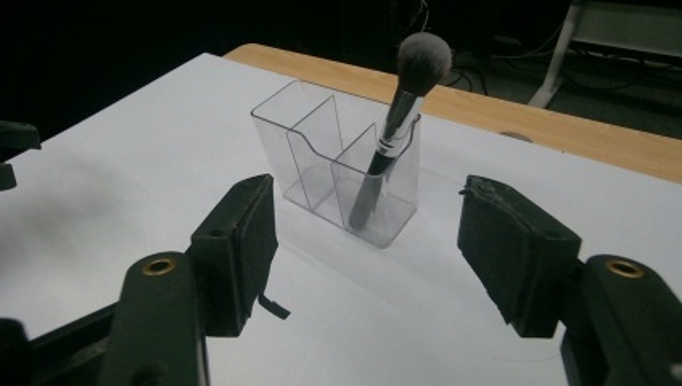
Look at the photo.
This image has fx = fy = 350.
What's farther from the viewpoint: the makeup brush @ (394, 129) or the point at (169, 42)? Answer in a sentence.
The point at (169, 42) sits farther back.
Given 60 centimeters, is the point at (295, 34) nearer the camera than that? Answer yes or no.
no
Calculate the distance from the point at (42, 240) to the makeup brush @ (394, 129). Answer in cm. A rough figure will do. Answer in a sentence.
I'd say 38 centimeters.
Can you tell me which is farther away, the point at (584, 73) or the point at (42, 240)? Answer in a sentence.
The point at (584, 73) is the more distant one.
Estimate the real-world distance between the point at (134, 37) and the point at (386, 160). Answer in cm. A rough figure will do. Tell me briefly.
Roughly 94 centimeters in a straight line.
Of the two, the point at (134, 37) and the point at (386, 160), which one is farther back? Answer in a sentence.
The point at (134, 37) is further.
